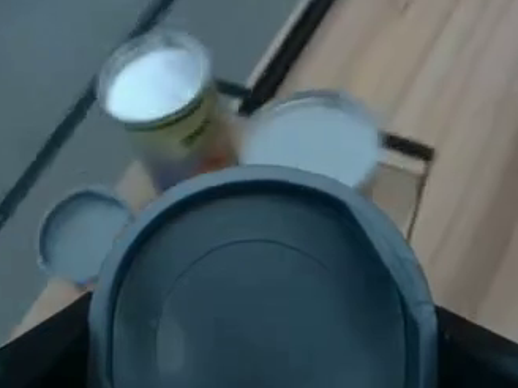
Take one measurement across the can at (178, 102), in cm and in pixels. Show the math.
Actual span ~ 5.5 cm
Endpoints: (122, 124), (216, 89)
Span in the image = sqrt((216 - 122)**2 + (124 - 89)**2) = 100 px
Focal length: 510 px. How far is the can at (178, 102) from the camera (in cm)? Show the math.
Depth = focal length * actual span / span in the image = 510 * 5.5 / 100 = 28.1 cm
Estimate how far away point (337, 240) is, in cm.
9.8
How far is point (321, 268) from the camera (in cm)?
9.9
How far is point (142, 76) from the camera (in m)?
0.29
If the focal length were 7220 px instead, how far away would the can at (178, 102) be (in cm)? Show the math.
Depth = focal length * actual span / span in the image = 7220 * 5.5 / 100 = 397.1 cm
